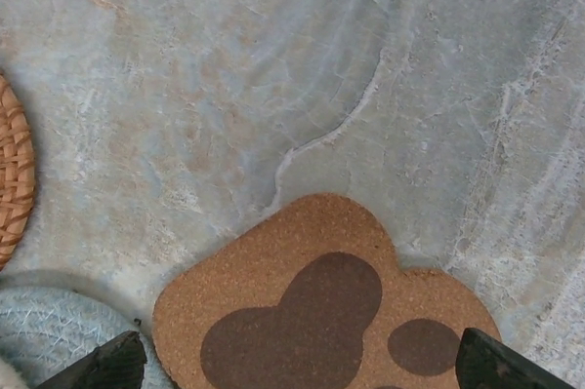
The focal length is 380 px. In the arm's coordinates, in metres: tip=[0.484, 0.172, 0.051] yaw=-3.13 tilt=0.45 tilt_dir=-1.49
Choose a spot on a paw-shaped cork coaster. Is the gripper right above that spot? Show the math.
Paw-shaped cork coaster: at (301, 337)
Spot straight below the gripper: (303, 310)
Gap right in the image ≈ -0.001 m
Gap up in the image ≈ -0.010 m
Image right, in the arm's axes = (cos(yaw), sin(yaw)) = (cos(-3.13), sin(-3.13)) = (-1.000, -0.012)
Image up, in the arm's axes = (-sin(yaw), cos(yaw)) = (0.012, -1.000)
Move = gap right * image right + gap up * image up = -0.001 * (-1.000, -0.012) + (-0.010) * (0.012, -1.000) = (0.001, 0.010) m
Goal = tip + move = (0.484, 0.172) + (0.001, 0.010) = (0.485, 0.182) m
Length of the move = sqrt(0.001^2 + 0.010^2) = 0.010 m
Lined up (within 0.02 m)? 0.010 < 0.02, so yes
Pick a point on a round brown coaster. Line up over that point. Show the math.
Round brown coaster: at (6, 181)
Spot straight below the gripper: (303, 310)
Gap right in the image ≈ -0.105 m
Gap up in the image ≈ 0.045 m
Image right, in the arm's axes = (cos(yaw), sin(yaw)) = (cos(-3.13), sin(-3.13)) = (-1.000, -0.012)
Image up, in the arm's axes = (-sin(yaw), cos(yaw)) = (0.012, -1.000)
Move = gap right * image right + gap up * image up = -0.105 * (-1.000, -0.012) + 0.045 * (0.012, -1.000) = (0.106, -0.044) m
Goal = tip + move = (0.484, 0.172) + (0.106, -0.044) = (0.590, 0.128) m
Length of the move = sqrt(0.106^2 + (-0.044)^2) = 0.115 m
Lined up before the move (within 0.02 m)? 0.115 >= 0.02, so no
